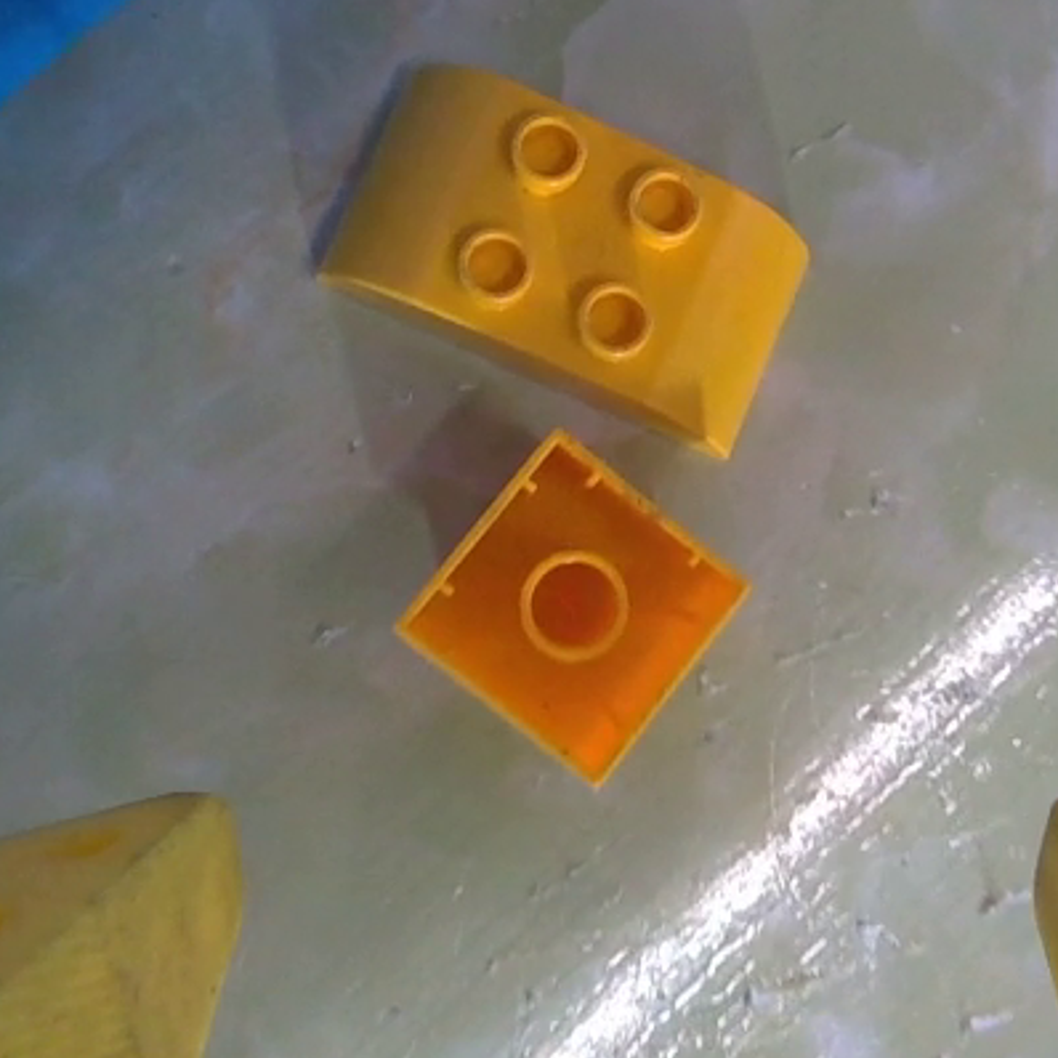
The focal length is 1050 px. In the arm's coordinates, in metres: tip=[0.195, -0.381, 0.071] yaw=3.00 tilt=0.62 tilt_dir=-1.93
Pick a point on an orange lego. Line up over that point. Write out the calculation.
Orange lego: pixel (575, 604)
Spot straight below the gripper: (598, 727)
Offset right in the image ≈ -0.003 m
Offset up in the image ≈ 0.015 m
Image right, in the arm's axes = (cos(yaw), sin(yaw)) = (cos(3.00), sin(3.00)) = (-0.990, 0.141)
Image up, in the arm's axes = (-sin(yaw), cos(yaw)) = (-0.141, -0.990)
Move = offset right * image right + offset up * image up = -0.003 * (-0.990, 0.141) + 0.015 * (-0.141, -0.990) = (0.001, -0.015) m
New position = tip + move = (0.195, -0.381) + (0.001, -0.015) = (0.196, -0.396) m
Distance to move = sqrt(0.001^2 + (-0.015)^2) = 0.015 m
Lined up before the move (within 0.02 m)? 0.015 < 0.02, so yes
